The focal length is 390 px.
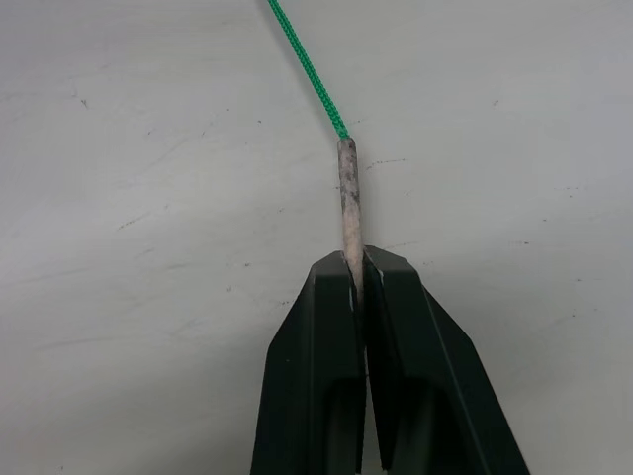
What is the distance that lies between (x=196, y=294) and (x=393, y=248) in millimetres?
53

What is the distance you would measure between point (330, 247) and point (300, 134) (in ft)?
0.116

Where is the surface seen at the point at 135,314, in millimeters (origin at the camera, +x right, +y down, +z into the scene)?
(-45, 20, 97)

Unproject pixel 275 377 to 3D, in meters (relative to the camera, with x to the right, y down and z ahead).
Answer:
(-0.007, 0.023, 0.063)

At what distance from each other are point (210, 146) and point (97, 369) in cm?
6.4

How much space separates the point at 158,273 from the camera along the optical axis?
10.0 centimetres

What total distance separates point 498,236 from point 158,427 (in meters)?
0.101

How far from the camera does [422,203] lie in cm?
10.9

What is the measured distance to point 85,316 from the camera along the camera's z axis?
0.315ft

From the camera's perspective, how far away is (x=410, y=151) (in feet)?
0.373

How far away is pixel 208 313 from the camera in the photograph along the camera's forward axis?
9.8cm

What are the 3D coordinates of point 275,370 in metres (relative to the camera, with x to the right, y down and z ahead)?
(-0.007, 0.023, 0.064)

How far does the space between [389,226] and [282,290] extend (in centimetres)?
3.3

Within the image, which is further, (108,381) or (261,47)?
(261,47)

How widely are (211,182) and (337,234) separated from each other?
38 millimetres

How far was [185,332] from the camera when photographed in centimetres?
9.6

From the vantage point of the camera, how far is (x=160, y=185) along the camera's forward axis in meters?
0.107

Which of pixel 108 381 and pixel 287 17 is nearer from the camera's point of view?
pixel 108 381

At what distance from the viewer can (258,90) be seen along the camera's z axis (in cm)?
11.7

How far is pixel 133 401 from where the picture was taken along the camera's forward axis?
91mm
